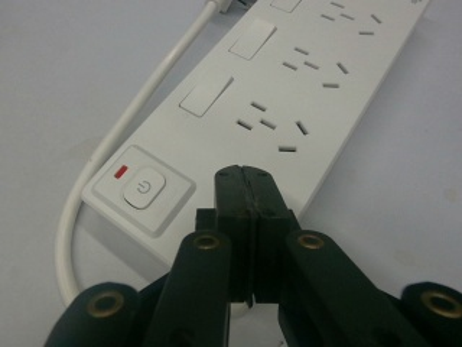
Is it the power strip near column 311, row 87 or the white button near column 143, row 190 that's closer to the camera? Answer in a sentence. For the power strip near column 311, row 87 versus the white button near column 143, row 190, closer to the camera is the white button.
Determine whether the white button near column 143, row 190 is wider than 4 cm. No
